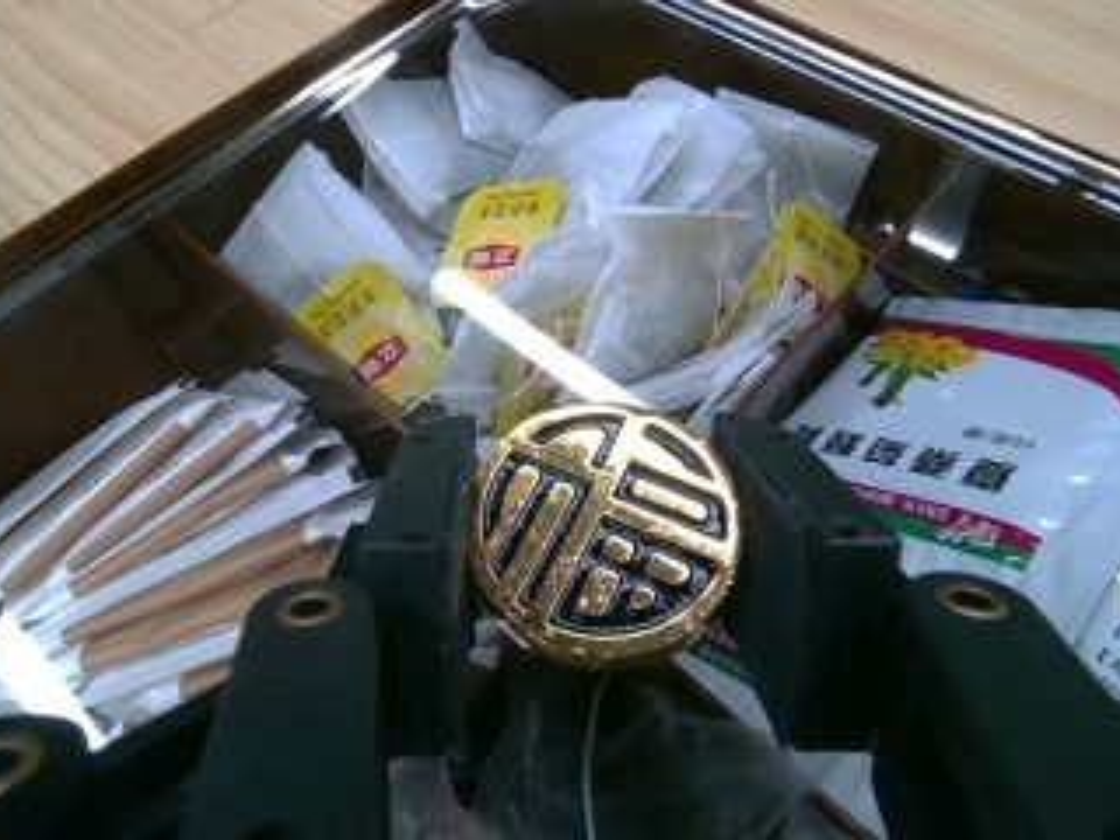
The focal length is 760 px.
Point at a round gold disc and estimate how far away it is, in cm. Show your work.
Pixel: (600, 509)
Edge pixels: (597, 668), (616, 406)
Span in the image = √((616 - 597)² + (668 - 406)²) = 263 px
Physical span ≈ 3.1 cm
Distance from the camera = focal length · physical span / span in the image = 760 · 3.1 / 263 = 9.0 cm
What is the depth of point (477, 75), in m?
0.19
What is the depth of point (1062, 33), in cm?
25.9
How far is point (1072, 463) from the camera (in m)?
0.12
